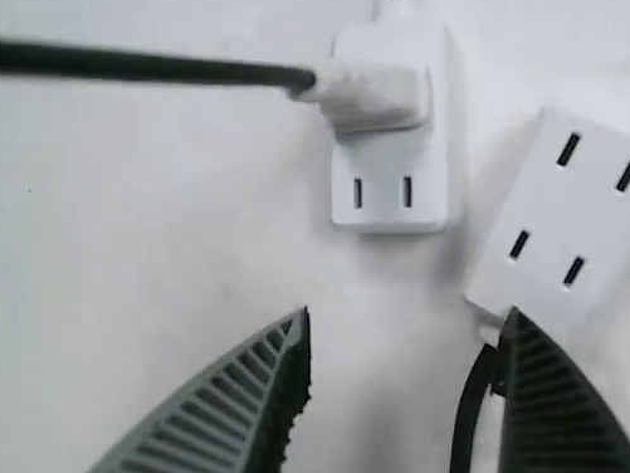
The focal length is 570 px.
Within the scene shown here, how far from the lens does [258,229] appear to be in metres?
0.161

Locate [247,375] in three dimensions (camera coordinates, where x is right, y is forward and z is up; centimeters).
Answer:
(-1.2, 10.4, -2.5)

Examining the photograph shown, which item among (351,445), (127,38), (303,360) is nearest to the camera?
(303,360)

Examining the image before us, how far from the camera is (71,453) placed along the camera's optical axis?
20.0 cm

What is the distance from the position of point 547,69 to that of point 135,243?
0.419 ft

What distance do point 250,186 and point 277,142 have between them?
0.015 metres

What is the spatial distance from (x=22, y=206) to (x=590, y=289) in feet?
0.591

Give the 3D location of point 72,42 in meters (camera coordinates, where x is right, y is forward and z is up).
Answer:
(-0.076, 0.183, 0.061)

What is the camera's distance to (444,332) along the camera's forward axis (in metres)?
0.140

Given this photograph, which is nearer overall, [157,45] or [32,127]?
[157,45]

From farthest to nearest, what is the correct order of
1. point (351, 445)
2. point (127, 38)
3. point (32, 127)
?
point (32, 127)
point (127, 38)
point (351, 445)

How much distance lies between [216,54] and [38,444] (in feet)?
0.489

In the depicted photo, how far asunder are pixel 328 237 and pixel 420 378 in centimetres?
4.3

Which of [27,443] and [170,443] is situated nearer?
[170,443]

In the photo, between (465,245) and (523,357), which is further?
(465,245)

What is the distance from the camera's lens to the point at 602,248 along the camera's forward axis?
109mm

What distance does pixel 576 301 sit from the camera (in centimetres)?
11.1

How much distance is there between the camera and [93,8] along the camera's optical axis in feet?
0.590

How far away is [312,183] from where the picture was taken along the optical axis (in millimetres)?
152

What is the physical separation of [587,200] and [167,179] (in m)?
0.117

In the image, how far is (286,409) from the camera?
10.6cm

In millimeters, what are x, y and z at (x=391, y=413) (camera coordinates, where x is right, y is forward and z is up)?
(20, 148, -46)

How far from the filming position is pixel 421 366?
144mm
